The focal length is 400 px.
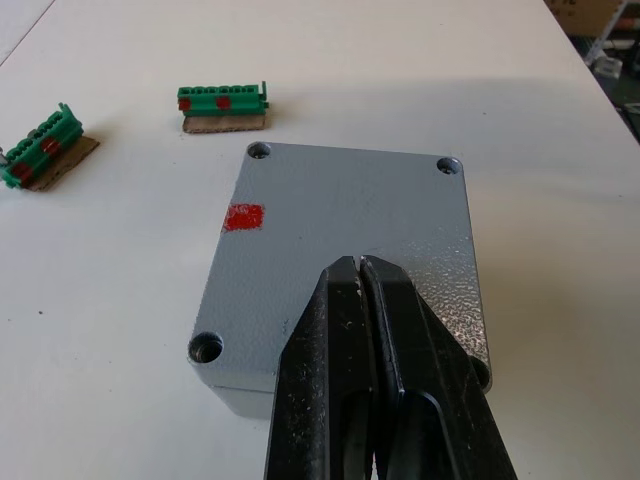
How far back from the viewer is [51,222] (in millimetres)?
178

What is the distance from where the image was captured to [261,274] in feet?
0.347

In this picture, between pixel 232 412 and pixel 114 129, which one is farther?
pixel 114 129

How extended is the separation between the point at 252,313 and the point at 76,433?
0.271 ft

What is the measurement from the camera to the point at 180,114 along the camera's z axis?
0.224 metres

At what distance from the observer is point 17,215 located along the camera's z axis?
7.03 inches

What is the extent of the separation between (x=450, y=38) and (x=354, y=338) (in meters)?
0.274

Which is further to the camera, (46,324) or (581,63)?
(581,63)

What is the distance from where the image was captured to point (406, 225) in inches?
4.49

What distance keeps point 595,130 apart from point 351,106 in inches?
5.48

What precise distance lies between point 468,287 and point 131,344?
0.120m

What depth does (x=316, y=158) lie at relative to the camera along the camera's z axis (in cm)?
13.0

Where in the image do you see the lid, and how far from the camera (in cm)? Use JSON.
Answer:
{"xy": [350, 230], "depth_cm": 11.3}

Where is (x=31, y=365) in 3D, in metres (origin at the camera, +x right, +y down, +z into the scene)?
(-0.104, 0.046, 0.140)

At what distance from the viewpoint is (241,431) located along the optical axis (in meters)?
0.129

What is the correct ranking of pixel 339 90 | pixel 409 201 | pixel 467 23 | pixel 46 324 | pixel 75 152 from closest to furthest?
pixel 409 201, pixel 46 324, pixel 75 152, pixel 339 90, pixel 467 23

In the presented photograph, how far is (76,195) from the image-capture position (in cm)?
18.8

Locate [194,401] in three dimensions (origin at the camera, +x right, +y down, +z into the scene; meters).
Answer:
(-0.043, 0.056, 0.134)
